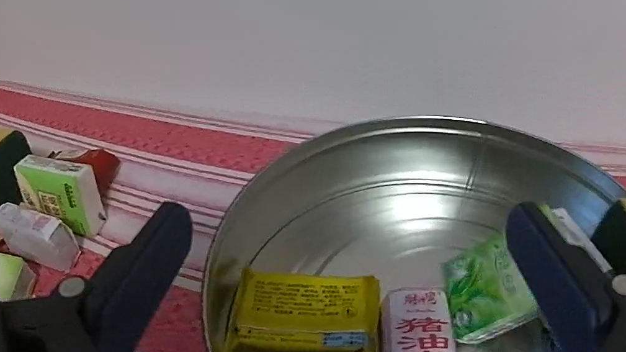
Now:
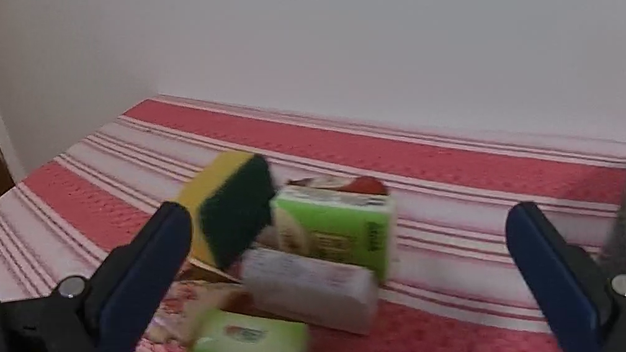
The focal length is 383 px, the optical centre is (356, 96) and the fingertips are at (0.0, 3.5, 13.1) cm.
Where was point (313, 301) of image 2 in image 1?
[27, 242]
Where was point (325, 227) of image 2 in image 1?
[44, 187]
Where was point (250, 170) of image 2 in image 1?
[10, 142]
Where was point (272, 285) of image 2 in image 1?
[8, 230]
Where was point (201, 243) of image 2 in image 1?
out of view
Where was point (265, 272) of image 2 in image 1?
[5, 220]
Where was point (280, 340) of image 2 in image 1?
[4, 267]
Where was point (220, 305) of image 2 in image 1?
out of view
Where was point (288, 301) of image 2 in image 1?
[17, 242]
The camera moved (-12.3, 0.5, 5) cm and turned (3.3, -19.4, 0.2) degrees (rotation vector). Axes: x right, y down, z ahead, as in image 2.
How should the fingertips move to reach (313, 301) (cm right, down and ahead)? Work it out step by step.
Match in image 1: (27, 242)
Lens distortion: too large to triangulate
Depth ~ 17.1 cm
Right of the camera ~ -2.2 cm
Down from the camera ~ 10.2 cm
Offset = (right, down, depth) - fingertips = (-2.2, 10.2, 17.1) - (0.0, 3.5, 13.1) = (-2.2, 6.7, 4.0) cm
Between the fingers? no
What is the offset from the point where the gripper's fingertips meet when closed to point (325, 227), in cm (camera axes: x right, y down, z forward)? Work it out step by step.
Match in image 1: (44, 187)
Lens distortion: too large to triangulate
Depth ~ 19.9 cm
Right of the camera ~ -1.7 cm
Down from the camera ~ 7.1 cm
Offset = (right, down, depth) - fingertips = (-1.7, 7.1, 19.9) - (0.0, 3.5, 13.1) = (-1.7, 3.6, 6.8) cm
Between the fingers? no
